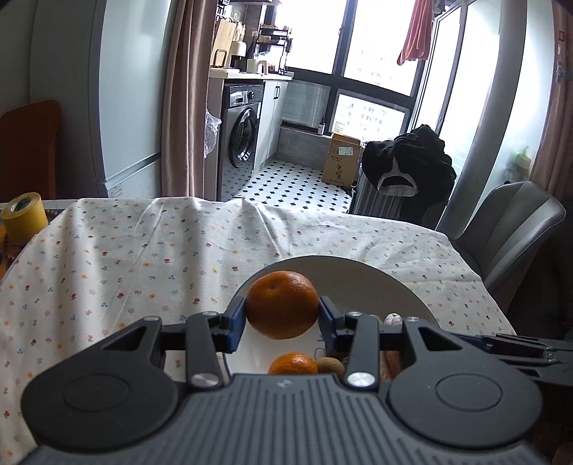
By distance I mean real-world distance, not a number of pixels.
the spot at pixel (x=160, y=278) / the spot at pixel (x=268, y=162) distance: 2447 mm.
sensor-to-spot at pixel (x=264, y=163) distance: 2464 mm.
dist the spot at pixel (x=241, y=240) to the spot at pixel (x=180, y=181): 898 mm.
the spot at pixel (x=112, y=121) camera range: 676 mm.
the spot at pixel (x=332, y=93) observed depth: 2359 mm.
